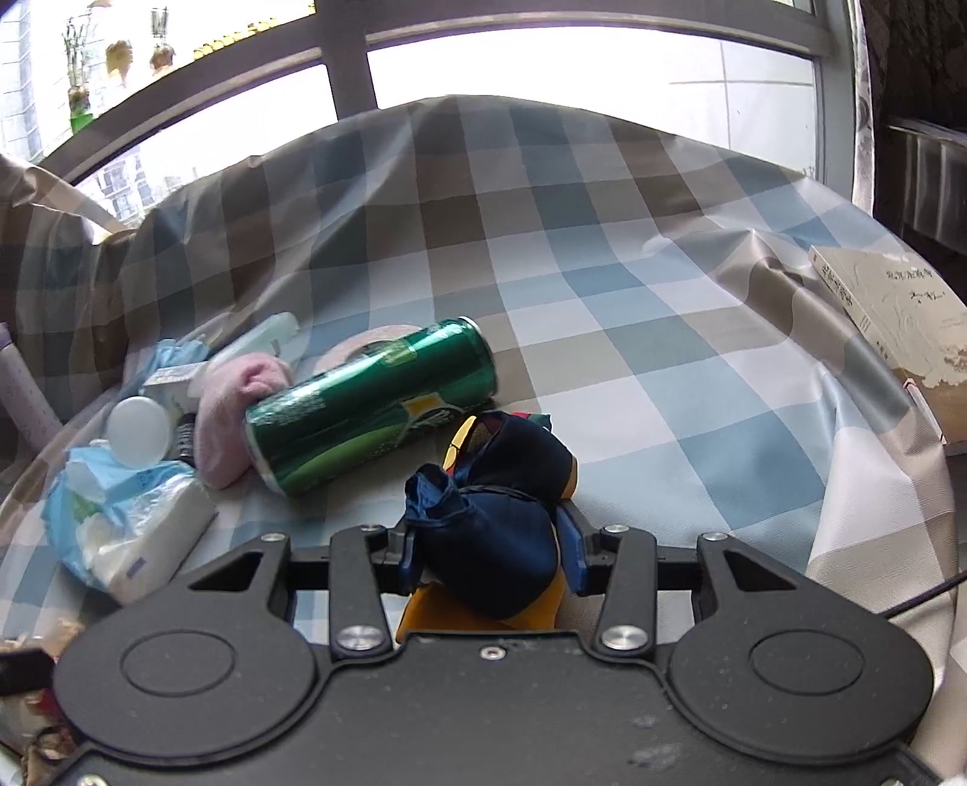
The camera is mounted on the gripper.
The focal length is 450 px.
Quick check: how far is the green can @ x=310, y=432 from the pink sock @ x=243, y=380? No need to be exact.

I get 6 centimeters.

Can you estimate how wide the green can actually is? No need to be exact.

Approximately 5 centimeters.

